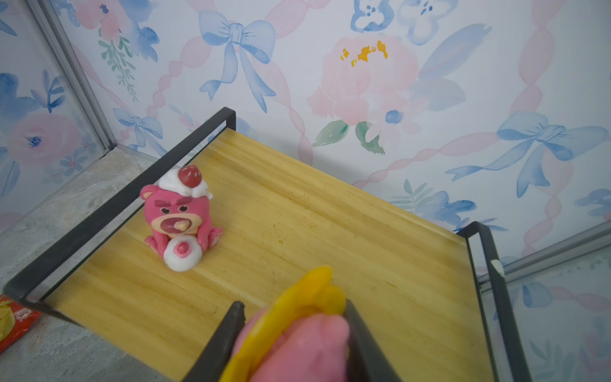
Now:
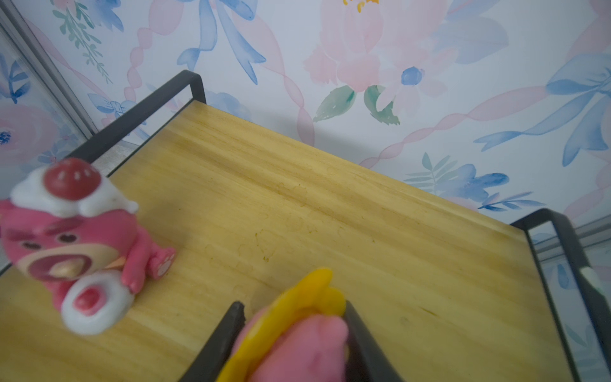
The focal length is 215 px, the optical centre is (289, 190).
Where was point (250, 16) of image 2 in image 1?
[266, 60]
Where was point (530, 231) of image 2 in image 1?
[469, 239]
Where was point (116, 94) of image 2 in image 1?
[140, 110]
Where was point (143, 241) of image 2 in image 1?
[208, 219]
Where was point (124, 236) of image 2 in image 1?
[205, 213]
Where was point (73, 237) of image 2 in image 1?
[186, 208]
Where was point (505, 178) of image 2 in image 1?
[473, 205]
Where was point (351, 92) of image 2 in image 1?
[345, 125]
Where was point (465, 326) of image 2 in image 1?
[414, 295]
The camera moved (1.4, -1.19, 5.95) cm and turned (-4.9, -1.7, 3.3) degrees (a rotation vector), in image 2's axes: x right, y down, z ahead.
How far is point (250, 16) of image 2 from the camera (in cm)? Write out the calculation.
Same point in image 1: (266, 60)
Lens distortion: small, but non-square pixels can throw off triangulation
Depth ≈ 32.2 cm
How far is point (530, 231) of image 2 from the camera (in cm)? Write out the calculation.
Same point in image 1: (469, 239)
Lens distortion: small
With the camera's turn undone = (469, 239) rotated by (4.9, 1.7, -3.3) degrees = (480, 210)
Disparity in x = 480 - 530 = -50 px
Pixels from centre = 480 - 289 = 191 px
Depth = (focal length × move right - pixels from centre × move ahead) / disparity = (215 × 1.4 - 191 × 5.95) / (-50) = (301 - 1136.45) / (-50) = -835.45 / (-50) = 16.7 cm
